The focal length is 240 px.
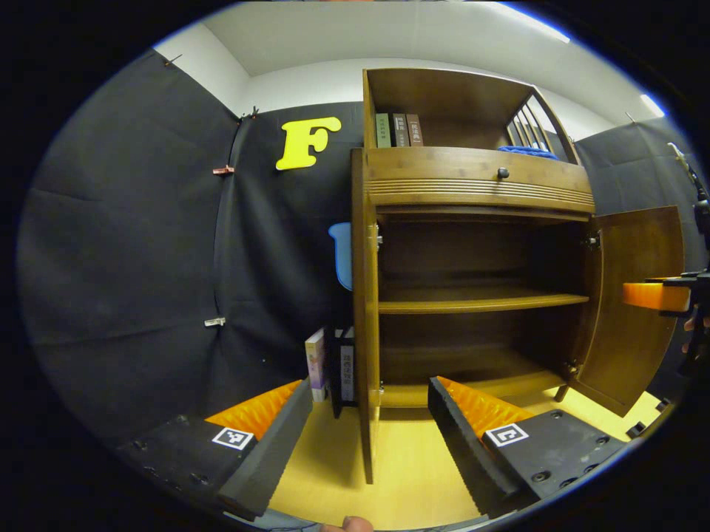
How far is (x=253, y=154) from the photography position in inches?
36.68

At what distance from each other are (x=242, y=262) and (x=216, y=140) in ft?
2.174

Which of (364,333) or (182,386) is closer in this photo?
(364,333)

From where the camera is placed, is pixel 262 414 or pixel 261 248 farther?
pixel 261 248

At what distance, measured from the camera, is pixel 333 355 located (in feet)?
2.026

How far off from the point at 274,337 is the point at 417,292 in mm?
671

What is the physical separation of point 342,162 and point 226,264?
699 mm

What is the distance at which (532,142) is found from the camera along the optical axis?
554mm

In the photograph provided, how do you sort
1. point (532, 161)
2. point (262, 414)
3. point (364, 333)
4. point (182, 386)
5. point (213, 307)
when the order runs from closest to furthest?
point (262, 414), point (364, 333), point (532, 161), point (182, 386), point (213, 307)

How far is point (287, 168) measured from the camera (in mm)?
922

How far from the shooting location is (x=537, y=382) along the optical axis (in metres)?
0.440

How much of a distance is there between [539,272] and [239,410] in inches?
34.63

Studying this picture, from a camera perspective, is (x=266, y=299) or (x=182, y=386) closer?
(x=182, y=386)

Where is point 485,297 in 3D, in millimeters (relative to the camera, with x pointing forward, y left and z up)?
(519, -324, -88)

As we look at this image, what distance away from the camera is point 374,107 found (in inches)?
26.60

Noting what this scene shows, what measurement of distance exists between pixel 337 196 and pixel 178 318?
0.812 m

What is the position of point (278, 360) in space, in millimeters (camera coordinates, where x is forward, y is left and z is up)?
(961, 353, -484)

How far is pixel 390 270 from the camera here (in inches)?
31.98

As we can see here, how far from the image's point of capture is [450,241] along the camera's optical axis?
776mm

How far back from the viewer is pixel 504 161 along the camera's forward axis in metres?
0.396

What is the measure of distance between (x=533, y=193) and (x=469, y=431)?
0.529 meters

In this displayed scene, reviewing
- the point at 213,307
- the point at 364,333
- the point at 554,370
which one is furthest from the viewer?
the point at 213,307

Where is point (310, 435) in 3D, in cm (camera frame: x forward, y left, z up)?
(45.3, 12.1, -49.4)
